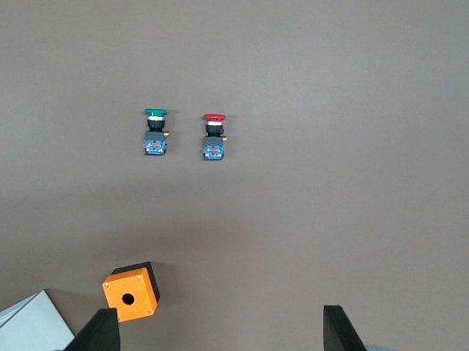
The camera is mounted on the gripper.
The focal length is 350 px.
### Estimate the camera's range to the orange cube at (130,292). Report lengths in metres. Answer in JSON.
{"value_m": 0.609}

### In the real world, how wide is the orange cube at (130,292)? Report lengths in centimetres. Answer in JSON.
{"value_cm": 8.6}

